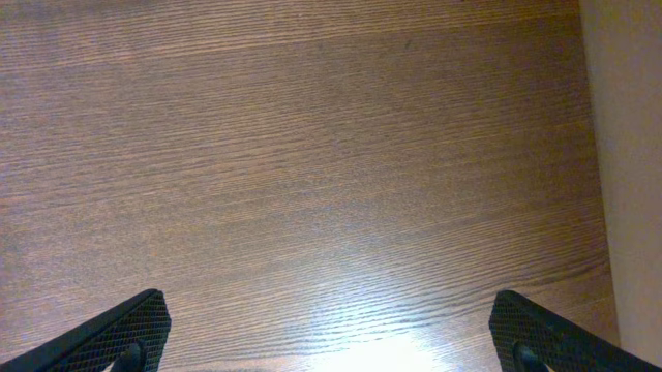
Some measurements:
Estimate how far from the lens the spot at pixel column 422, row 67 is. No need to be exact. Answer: Roughly 307 mm.
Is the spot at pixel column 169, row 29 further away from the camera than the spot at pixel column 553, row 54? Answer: No
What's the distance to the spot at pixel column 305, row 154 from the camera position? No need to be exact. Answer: Somewhere near 288 mm.
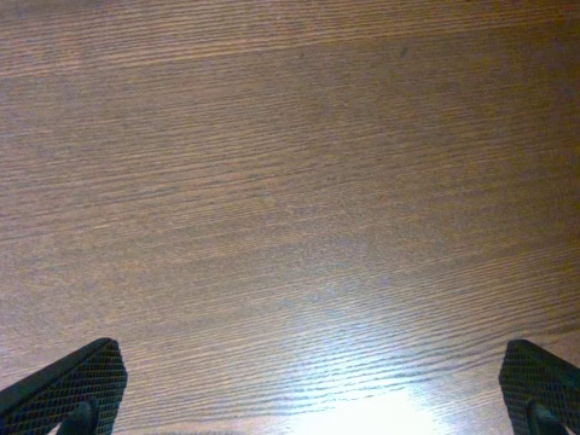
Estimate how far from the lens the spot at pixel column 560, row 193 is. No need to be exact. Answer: Roughly 322 mm.
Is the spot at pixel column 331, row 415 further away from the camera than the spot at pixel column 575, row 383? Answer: Yes
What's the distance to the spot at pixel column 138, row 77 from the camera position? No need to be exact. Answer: Somewhere near 273 mm.
